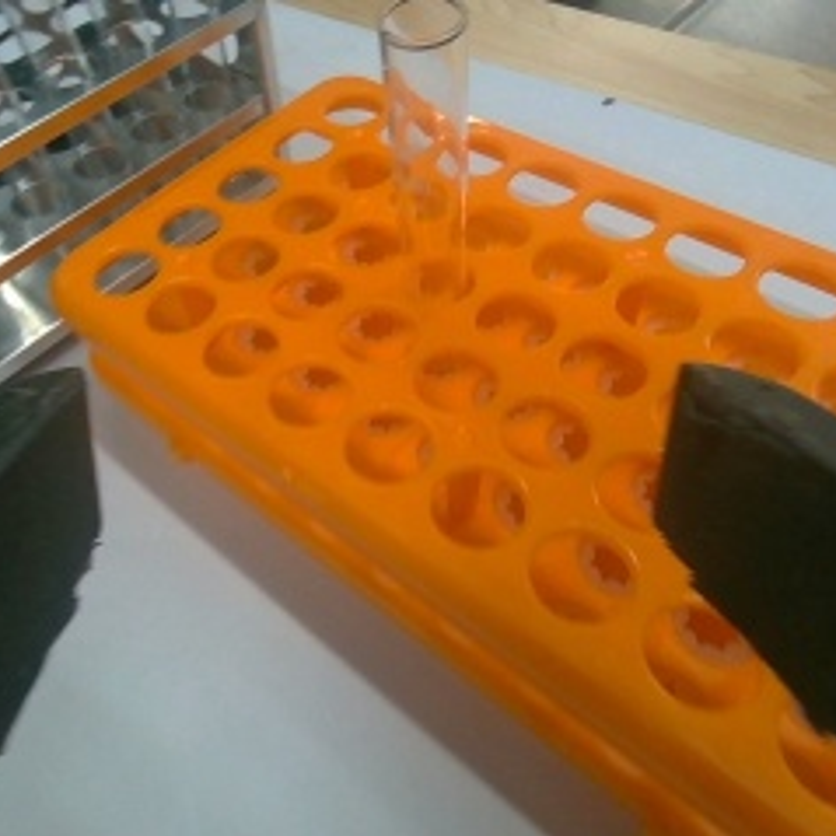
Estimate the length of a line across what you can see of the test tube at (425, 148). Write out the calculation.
Real size ≈ 1.4 cm
Opposite edges: (394, 149), (468, 148)
Apparent size = √((468 − 394)² + (149 − 148)²) = 74 px
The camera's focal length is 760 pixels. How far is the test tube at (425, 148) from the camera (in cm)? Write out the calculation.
Depth = focal length × real size ÷ apparent size = 760 × 1.4 ÷ 74 = 14.4 cm
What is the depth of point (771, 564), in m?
0.077
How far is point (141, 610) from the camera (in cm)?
19.3
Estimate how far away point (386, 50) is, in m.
0.129
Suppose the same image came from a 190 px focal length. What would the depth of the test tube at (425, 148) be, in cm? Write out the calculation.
Depth = focal length × real size ÷ apparent size = 190 × 1.4 ÷ 74 = 3.6 cm
